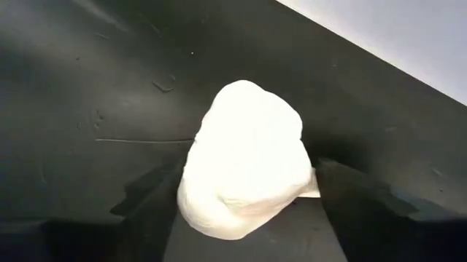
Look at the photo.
Q1. Find the distance between the white garlic at (240, 160) and the camera. No need to be exact.
A1. By my estimate, the white garlic at (240, 160) is 9 cm from the camera.

Q2. Compute the depth of the point at (311, 221) in camera coordinates. No need to be exact.
A2. In camera coordinates, the point at (311, 221) has a depth of 12 cm.

Q3. How distant is the white garlic at (240, 160) from the point at (76, 150)? No need to be exact.
A3. The distance from the point at (76, 150) to the white garlic at (240, 160) is 11 cm.

